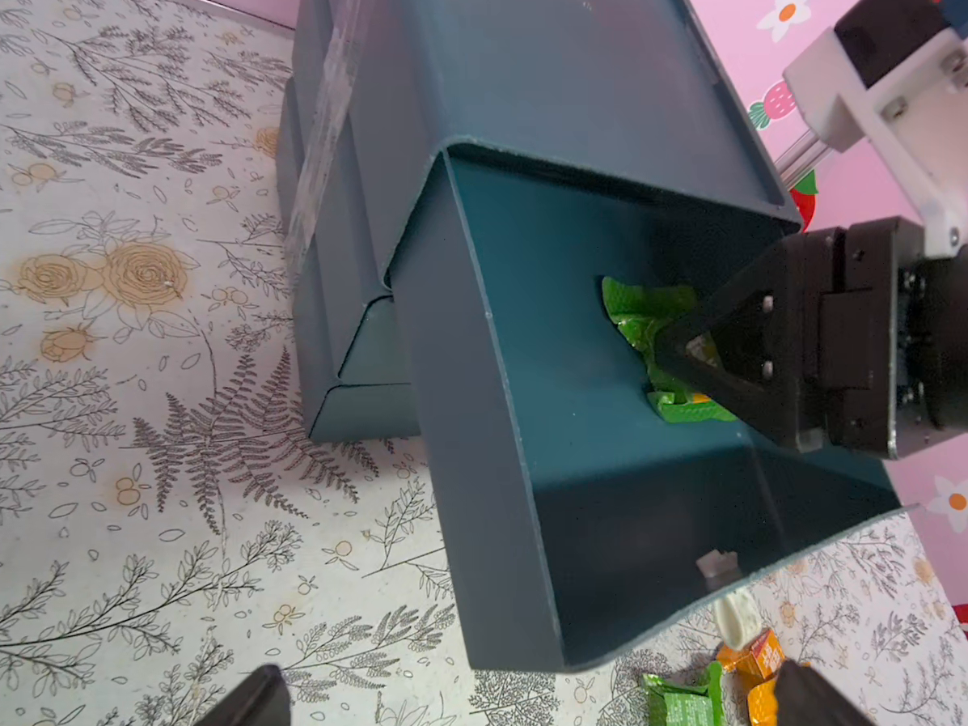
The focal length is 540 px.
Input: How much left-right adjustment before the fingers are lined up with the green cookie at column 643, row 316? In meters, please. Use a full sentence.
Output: Lining my fingers up with the green cookie at column 643, row 316 takes a sideways move of 0.048 meters right.
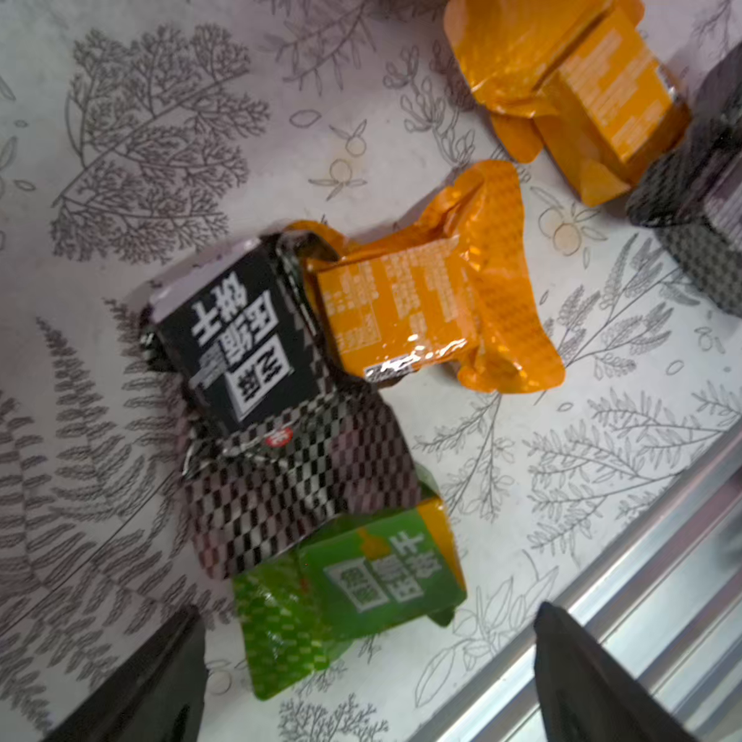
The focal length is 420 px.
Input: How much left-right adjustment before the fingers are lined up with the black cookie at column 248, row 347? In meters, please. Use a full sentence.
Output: Lining my fingers up with the black cookie at column 248, row 347 takes a sideways move of 0.031 meters left.
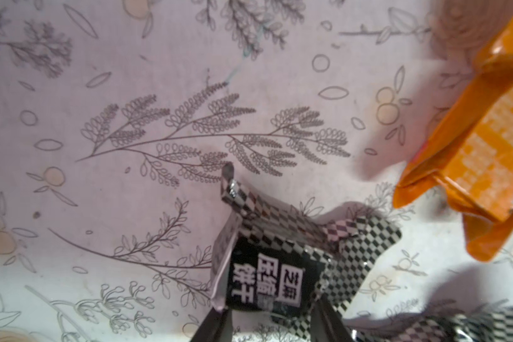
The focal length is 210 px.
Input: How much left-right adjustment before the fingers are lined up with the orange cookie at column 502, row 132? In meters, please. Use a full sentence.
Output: Lining my fingers up with the orange cookie at column 502, row 132 takes a sideways move of 0.070 meters right.
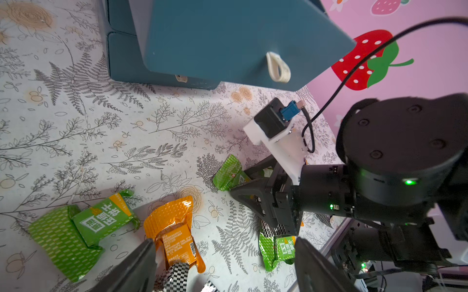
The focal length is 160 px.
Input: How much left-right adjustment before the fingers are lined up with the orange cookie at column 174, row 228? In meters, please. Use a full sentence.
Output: Lining my fingers up with the orange cookie at column 174, row 228 takes a sideways move of 0.062 meters left.
